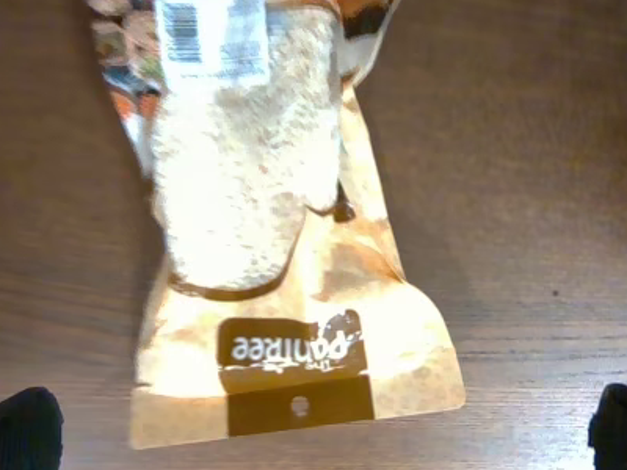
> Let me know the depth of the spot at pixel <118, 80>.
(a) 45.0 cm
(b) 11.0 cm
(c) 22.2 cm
(c)
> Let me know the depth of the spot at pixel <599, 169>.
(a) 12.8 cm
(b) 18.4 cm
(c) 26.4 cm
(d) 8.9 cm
(c)
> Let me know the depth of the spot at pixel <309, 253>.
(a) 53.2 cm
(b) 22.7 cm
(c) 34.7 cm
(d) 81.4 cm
(b)
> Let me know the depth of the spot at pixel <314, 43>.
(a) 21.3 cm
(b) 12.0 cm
(a)
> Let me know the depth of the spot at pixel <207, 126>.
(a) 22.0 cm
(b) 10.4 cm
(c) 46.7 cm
(a)
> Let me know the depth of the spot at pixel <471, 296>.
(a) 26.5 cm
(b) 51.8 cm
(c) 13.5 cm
(a)
